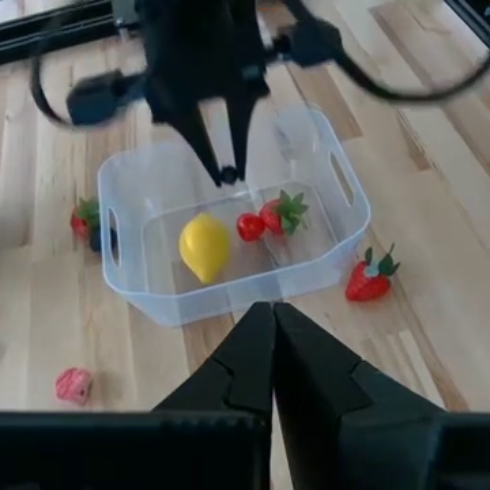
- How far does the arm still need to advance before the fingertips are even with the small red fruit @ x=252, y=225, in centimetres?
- 27.8 centimetres
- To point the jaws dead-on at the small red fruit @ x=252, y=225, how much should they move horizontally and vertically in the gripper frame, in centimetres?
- Right by 0.1 centimetres; down by 5.8 centimetres
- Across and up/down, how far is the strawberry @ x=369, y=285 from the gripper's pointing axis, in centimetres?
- Right by 9.1 centimetres; down by 8.8 centimetres
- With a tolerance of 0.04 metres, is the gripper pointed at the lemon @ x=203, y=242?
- Nope
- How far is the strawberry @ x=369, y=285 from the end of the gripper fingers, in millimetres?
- 252 millimetres
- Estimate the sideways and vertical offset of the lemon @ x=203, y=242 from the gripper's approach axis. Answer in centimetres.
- Left by 4.0 centimetres; down by 6.1 centimetres
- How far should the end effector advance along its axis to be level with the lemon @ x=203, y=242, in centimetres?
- 23.9 centimetres
